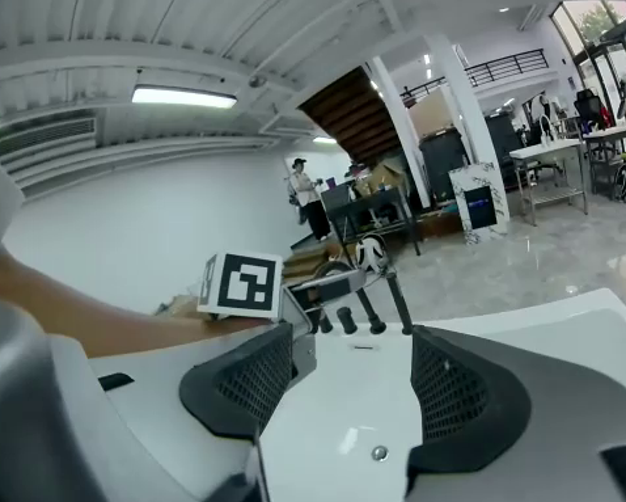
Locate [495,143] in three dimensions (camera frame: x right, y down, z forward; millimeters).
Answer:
(2213, -1304, 1594)

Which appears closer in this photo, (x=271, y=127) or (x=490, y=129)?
(x=490, y=129)

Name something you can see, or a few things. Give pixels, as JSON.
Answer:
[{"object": "small round drain", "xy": [377, 454]}]

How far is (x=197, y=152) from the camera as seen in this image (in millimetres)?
2756

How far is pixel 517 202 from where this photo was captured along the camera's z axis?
1669mm

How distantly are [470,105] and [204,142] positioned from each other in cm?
351.7

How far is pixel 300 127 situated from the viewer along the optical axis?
398.3 centimetres

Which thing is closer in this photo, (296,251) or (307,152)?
(296,251)

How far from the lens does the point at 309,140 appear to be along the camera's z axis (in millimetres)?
5177

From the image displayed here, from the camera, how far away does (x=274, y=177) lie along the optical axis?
413.0 cm

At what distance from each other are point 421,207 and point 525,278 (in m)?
1.84

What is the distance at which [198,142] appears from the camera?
245.8 centimetres

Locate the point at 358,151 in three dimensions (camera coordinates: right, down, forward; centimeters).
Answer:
(97.6, -224.6, 403.9)

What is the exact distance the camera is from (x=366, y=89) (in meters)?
2.57

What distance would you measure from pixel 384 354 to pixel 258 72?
2991 millimetres

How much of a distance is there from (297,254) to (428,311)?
2.81 m

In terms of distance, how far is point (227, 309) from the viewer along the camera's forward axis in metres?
0.18

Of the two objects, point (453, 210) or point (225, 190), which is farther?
point (225, 190)
